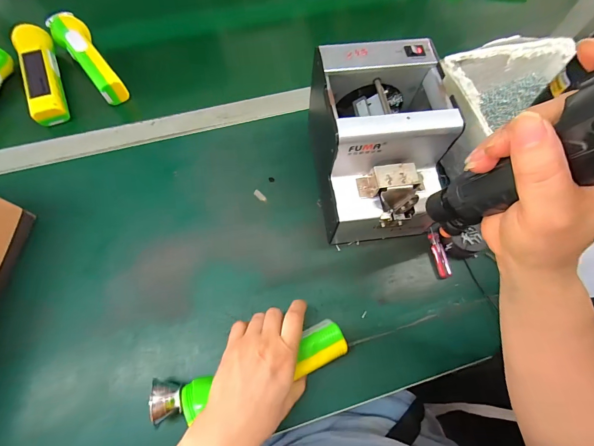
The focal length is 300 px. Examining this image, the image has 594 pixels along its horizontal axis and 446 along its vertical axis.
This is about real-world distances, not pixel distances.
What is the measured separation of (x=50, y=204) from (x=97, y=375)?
0.732 ft

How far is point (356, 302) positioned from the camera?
371 mm

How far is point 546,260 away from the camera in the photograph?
0.550ft

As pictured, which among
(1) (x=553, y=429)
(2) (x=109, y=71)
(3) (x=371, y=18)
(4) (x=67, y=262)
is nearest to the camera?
(1) (x=553, y=429)

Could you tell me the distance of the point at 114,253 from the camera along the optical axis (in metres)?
0.38

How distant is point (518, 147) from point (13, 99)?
0.67m

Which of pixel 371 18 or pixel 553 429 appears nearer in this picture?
pixel 553 429

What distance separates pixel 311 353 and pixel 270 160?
0.870 ft

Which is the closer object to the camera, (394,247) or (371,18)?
(394,247)

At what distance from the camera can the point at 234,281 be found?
1.219 ft

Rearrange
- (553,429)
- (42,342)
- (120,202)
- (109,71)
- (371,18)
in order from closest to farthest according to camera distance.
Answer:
(553,429)
(42,342)
(120,202)
(109,71)
(371,18)

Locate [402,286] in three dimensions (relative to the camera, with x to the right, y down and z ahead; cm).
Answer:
(13.1, 7.9, 37.6)

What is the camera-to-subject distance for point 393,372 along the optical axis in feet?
1.14

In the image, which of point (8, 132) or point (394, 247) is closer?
point (394, 247)

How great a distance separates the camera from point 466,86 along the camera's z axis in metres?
0.37

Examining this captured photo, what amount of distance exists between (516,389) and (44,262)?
504 millimetres

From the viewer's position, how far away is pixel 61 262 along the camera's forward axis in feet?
1.20

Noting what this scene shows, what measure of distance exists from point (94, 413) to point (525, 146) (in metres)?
0.42

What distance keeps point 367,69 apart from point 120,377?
1.369 ft

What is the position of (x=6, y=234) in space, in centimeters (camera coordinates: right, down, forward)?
(-33.0, 1.3, 34.5)

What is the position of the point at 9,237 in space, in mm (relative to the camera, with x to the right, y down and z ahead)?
(-331, 17, 350)

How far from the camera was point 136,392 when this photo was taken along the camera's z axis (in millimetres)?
320

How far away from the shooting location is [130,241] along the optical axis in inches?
15.28
